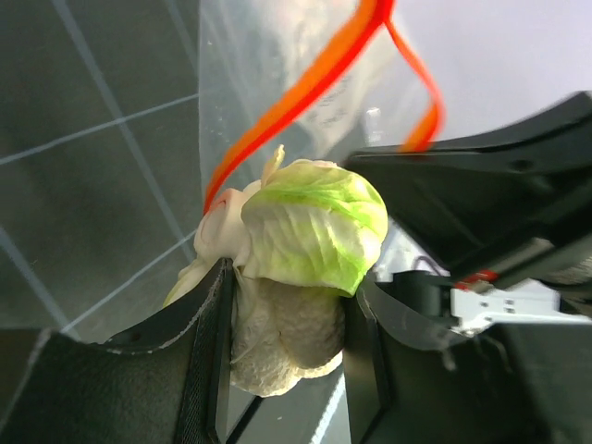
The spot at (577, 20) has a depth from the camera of 0.503 m.
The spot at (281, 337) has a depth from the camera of 0.119 m.
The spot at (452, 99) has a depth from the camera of 0.624 m.
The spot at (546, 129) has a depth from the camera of 0.169 m.
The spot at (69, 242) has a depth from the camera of 0.240 m.
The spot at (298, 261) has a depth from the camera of 0.108 m.
